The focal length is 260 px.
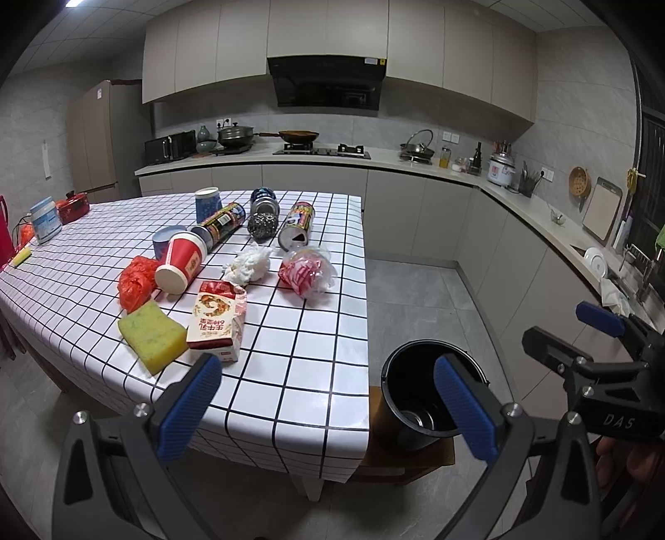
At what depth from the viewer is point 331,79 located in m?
1.480

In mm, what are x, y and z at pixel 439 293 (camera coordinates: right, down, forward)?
(842, 76, 1714)

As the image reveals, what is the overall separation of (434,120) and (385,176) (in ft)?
2.775

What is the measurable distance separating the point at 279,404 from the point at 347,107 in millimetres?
2206

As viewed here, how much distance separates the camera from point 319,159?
1596 millimetres

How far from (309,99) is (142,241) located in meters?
1.903

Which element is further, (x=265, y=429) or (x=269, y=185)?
(x=269, y=185)

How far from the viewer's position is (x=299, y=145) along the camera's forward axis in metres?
1.772

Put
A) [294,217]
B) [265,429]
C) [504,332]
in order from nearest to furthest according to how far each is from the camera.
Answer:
[265,429] < [294,217] < [504,332]

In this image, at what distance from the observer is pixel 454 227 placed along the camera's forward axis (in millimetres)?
1750

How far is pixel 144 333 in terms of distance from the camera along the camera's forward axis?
23.0 cm

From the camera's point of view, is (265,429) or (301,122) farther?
(301,122)

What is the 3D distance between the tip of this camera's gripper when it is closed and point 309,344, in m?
0.136

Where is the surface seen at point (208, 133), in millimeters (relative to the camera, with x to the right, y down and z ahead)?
(-1078, -1396, 1877)

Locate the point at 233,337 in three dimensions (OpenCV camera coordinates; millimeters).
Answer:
(-85, 51, 225)

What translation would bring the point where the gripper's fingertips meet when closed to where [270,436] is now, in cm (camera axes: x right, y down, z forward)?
(-4.3, 9.1, 4.5)

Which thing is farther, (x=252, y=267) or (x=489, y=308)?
(x=489, y=308)

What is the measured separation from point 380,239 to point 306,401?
1818 mm

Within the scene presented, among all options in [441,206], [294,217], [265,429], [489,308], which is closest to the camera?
[265,429]

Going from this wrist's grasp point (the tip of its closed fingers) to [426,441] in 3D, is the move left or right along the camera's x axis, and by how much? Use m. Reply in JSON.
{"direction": "right", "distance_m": 0.197}

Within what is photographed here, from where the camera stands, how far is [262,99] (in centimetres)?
175.5

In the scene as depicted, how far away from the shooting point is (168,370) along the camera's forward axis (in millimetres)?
218

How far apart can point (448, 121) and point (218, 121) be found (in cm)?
208.8

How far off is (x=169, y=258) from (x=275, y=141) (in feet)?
7.028

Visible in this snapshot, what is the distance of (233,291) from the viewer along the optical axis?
0.295 metres

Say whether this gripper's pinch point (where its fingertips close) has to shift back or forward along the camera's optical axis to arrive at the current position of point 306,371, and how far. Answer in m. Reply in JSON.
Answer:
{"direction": "forward", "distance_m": 0.101}

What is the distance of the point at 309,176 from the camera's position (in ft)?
5.476
